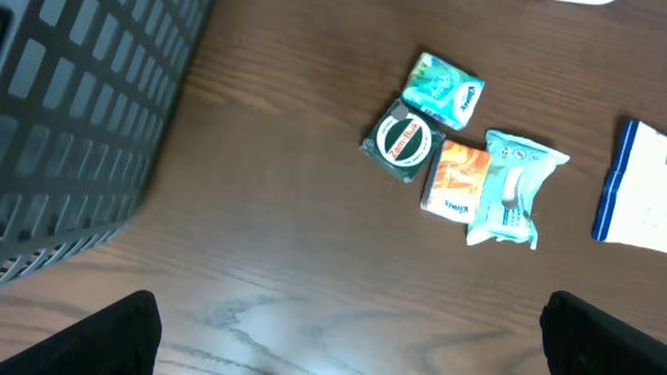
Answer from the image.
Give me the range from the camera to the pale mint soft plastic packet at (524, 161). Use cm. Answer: 40.0cm
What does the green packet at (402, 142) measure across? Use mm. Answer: 63mm
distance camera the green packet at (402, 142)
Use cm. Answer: 40.2cm
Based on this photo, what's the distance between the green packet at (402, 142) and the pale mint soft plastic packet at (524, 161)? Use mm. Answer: 125mm
